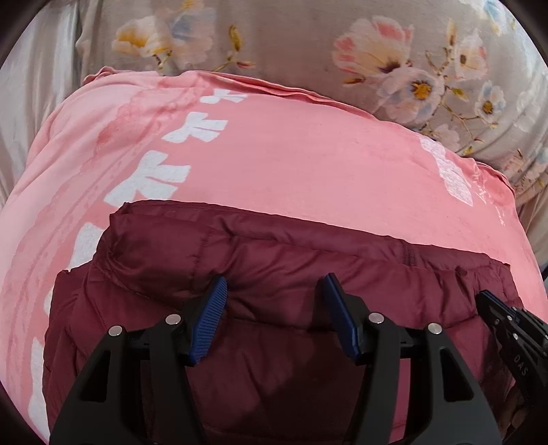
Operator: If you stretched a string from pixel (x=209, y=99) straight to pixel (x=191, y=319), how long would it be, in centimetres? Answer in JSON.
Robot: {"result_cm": 45.0}
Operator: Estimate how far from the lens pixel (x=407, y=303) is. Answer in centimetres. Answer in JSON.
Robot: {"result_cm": 11.1}
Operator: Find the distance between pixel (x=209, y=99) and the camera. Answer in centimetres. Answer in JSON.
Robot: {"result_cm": 38.6}
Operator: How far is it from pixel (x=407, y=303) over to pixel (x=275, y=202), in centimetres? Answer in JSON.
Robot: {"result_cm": 17.7}
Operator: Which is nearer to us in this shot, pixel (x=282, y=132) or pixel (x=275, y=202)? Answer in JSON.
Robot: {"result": "pixel (x=275, y=202)"}
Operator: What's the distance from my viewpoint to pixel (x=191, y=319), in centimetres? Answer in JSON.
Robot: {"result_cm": 7.4}
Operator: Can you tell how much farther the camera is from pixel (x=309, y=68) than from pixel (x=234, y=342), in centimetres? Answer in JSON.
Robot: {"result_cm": 28.3}
